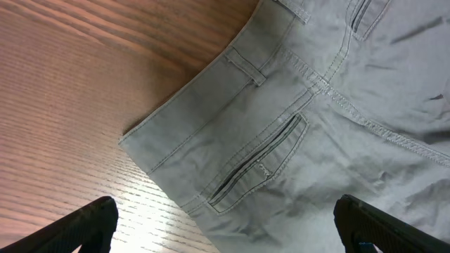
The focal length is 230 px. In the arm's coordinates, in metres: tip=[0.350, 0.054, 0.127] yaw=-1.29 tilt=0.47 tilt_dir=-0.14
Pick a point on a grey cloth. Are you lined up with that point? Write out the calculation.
Grey cloth: pixel (306, 122)
Spot straight below the gripper: (197, 156)
Gap right in the picture: about 0.119 m
Gap up in the picture: about 0.034 m
Picture right, in the arm's axes = (cos(yaw), sin(yaw)) = (cos(-1.29), sin(-1.29)) = (0.277, -0.961)
Picture up, in the arm's axes = (-sin(yaw), cos(yaw)) = (0.961, 0.277)
Move = gap right * picture right + gap up * picture up = 0.119 * (0.277, -0.961) + 0.034 * (0.961, 0.277) = (0.066, -0.105) m
Goal = tip + move = (0.350, 0.054) + (0.066, -0.105) = (0.416, -0.051) m
Length of the move = sqrt(0.066^2 + (-0.105)^2) = 0.124 m
Lined up (within 0.02 m)? 0.124 >= 0.02, so no
